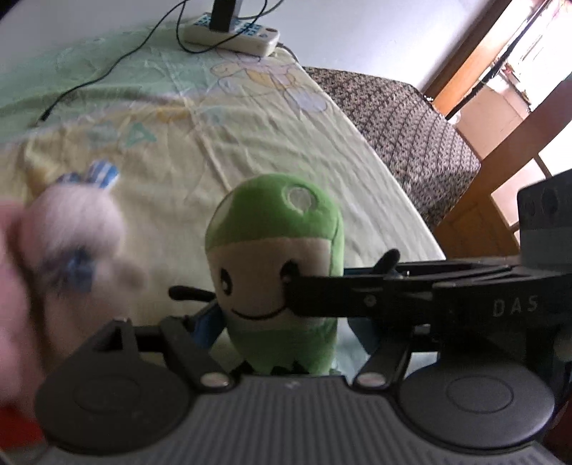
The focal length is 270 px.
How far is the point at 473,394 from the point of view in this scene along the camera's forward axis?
4.6cm

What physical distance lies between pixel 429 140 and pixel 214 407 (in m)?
0.855

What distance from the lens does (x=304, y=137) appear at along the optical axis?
30.1 centimetres

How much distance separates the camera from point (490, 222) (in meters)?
1.003

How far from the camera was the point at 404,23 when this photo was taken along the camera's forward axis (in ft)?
1.985

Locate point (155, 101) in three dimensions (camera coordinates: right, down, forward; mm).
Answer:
(-168, -163, 256)

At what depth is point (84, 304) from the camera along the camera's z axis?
0.484ft

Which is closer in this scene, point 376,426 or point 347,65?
point 376,426

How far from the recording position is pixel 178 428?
0.041 metres

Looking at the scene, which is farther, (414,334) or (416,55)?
(416,55)

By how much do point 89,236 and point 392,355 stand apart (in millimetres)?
166

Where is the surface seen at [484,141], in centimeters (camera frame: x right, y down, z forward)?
(158.1, -81.4, 172.1)

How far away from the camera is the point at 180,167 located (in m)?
0.228

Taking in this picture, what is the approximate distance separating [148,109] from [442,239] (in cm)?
137.3

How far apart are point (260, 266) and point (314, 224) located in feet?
0.095

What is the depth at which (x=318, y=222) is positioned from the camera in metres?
0.114

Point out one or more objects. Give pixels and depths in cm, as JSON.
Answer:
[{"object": "pale yellow-green cartoon-print bedsheet", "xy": [222, 117], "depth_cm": 27.4}, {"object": "green-and-cream plush toy", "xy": [274, 257], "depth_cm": 11.0}]

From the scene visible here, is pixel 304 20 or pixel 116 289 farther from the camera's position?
pixel 304 20
